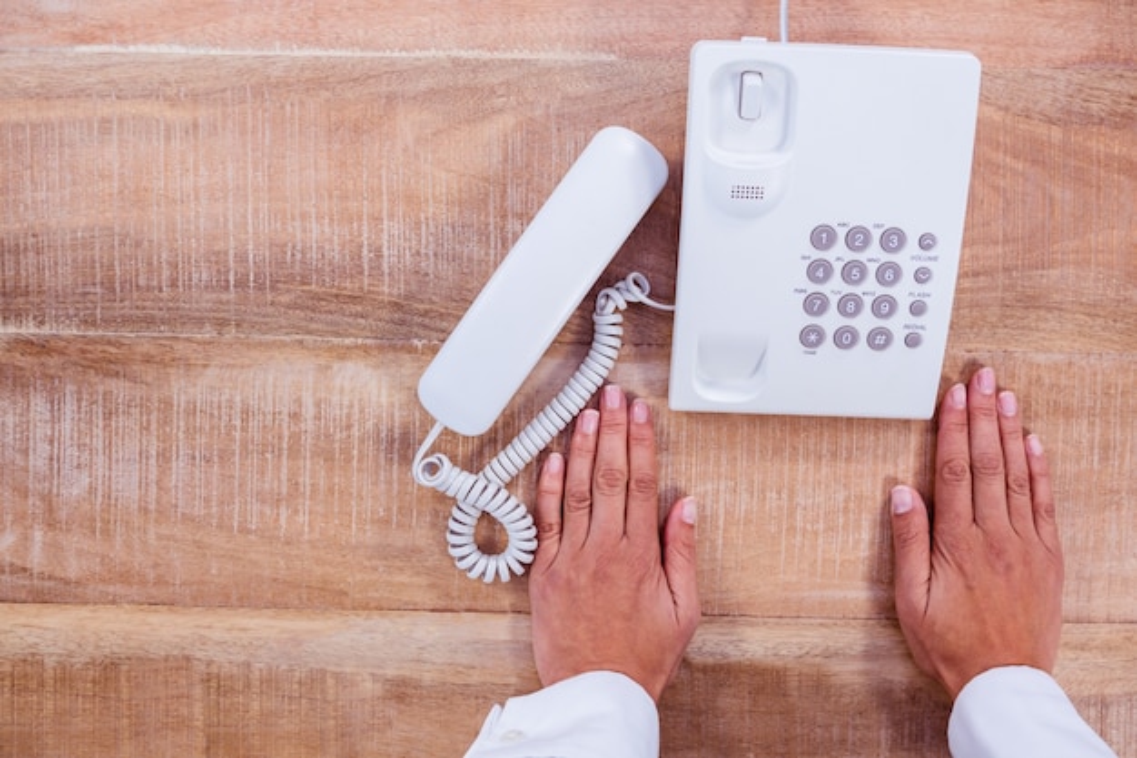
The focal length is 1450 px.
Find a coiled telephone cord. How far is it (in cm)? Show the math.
Position in the image: (524, 449)
Edge pixels: (451, 555), (643, 279)
Apparent span = √((643 - 451)² + (555 - 279)²) = 336 px
Actual span ≈ 18.5 cm
Distance = focal length × actual span / apparent span = 1450 × 18.5 / 336 = 79.8 cm
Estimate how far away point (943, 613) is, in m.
0.807
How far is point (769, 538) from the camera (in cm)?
81.4
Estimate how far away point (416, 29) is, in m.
0.789
